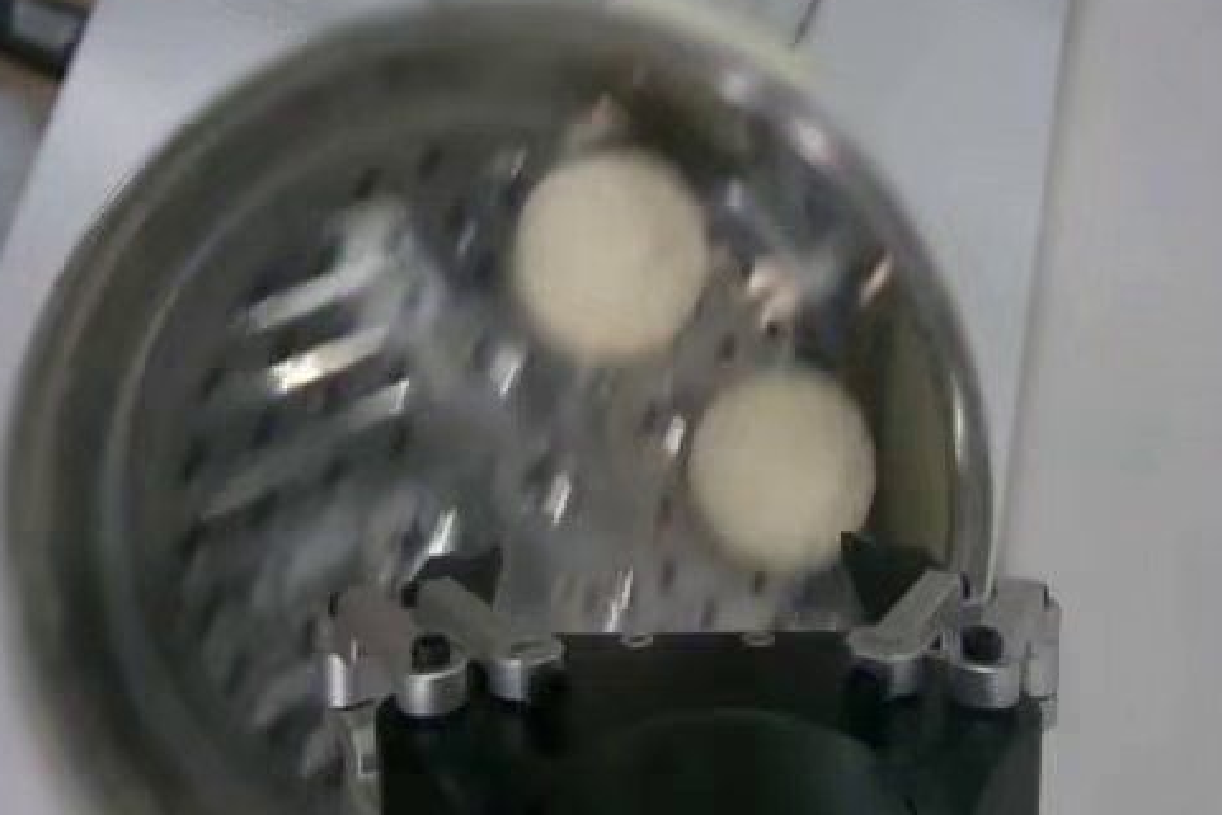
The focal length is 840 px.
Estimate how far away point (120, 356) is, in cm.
26.3
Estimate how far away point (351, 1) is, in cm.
47.4
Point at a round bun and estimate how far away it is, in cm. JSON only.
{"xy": [613, 219], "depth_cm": 30.7}
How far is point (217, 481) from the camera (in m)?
0.287
